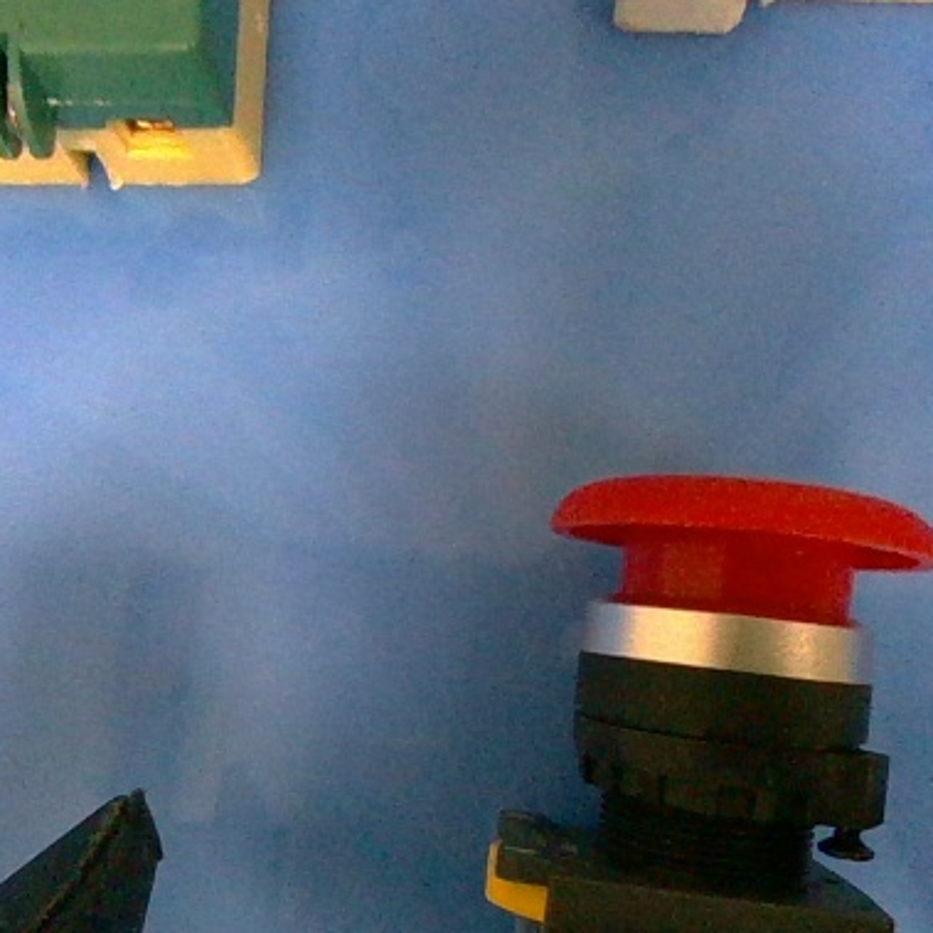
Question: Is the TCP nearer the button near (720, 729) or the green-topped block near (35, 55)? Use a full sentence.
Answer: Looking at the button near (720, 729) and the green-topped block near (35, 55), the one closer to the robot's fingers is the button.

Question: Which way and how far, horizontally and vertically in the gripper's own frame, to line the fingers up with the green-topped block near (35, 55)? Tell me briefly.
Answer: It's 5.1 cm to the left and 6.8 cm up.

